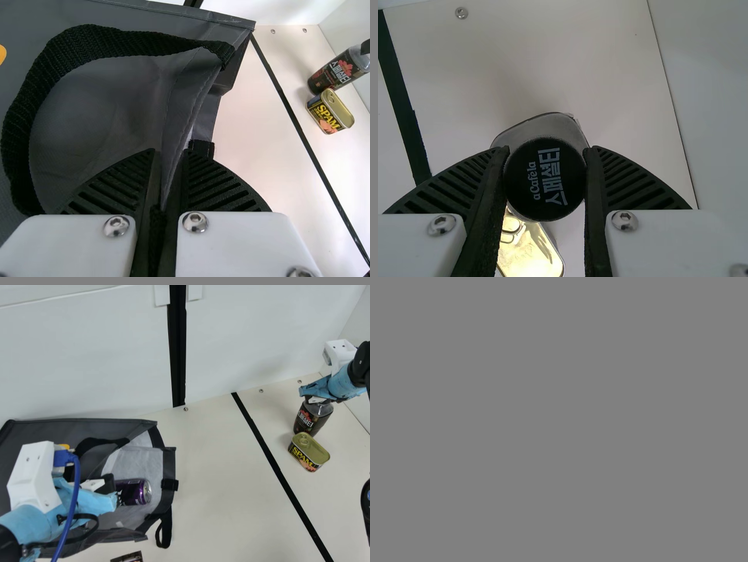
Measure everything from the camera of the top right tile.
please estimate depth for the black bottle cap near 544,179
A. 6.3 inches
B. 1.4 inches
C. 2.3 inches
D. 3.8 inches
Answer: D. 3.8 inches
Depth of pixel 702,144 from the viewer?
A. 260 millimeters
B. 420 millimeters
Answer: A. 260 millimeters
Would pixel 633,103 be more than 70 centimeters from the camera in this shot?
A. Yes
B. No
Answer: B. No
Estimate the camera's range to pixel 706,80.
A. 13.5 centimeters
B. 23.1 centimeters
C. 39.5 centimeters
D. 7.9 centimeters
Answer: B. 23.1 centimeters
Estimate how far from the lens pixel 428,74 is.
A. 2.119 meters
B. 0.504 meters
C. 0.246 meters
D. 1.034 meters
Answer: C. 0.246 meters
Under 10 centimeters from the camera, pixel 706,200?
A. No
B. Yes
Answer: A. No
